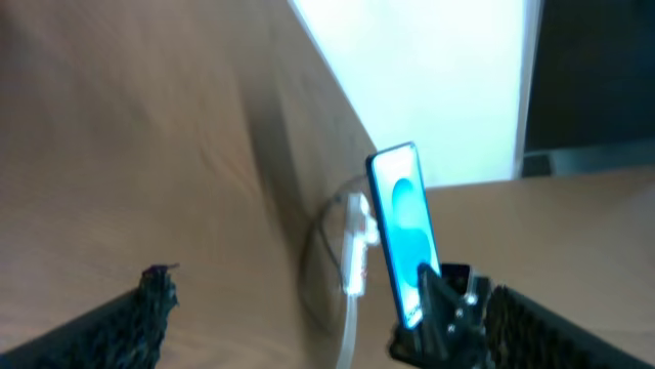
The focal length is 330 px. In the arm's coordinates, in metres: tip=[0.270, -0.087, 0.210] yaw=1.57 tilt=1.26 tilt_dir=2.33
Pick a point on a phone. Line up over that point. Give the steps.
Phone: at (392, 165)
Going straight down, the gripper lands: left of the picture
Error right in the picture ≈ 0.180 m
Error up in the picture ≈ 0.098 m
Picture right, in the arm's axes = (cos(yaw), sin(yaw)) = (cos(1.57), sin(1.57)) = (0.001, 1.000)
Picture up, in the arm's axes = (-sin(yaw), cos(yaw)) = (-1.000, 0.001)
Move = error right * picture right + error up * picture up = 0.180 * (0.001, 1.000) + 0.098 * (-1.000, 0.001) = (-0.098, 0.180) m
Target = tip + move = (0.270, -0.087) + (-0.098, 0.180) = (0.172, 0.093) m
Distance to move = sqrt((-0.098)^2 + 0.180^2) = 0.205 m
Lined up to begin with (within 0.02 m)? 0.205 >= 0.02, so no
